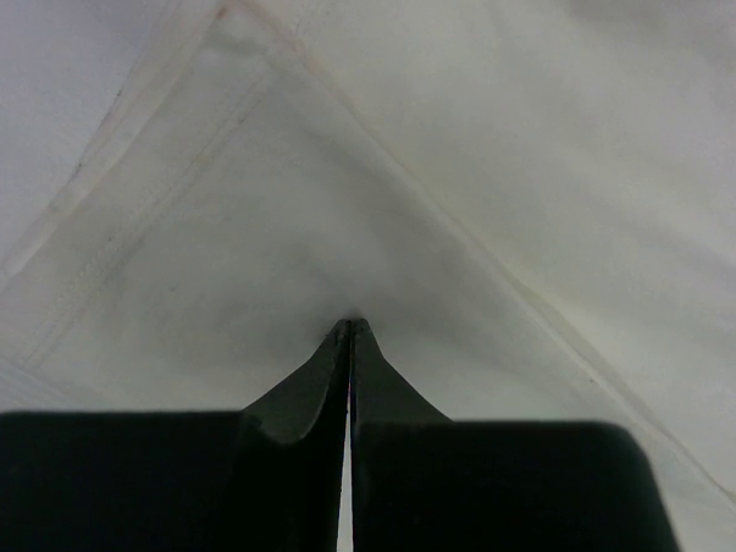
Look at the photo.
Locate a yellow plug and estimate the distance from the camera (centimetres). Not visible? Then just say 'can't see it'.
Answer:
can't see it
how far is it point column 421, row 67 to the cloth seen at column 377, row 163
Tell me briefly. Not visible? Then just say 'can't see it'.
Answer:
Just about 2.7 cm.
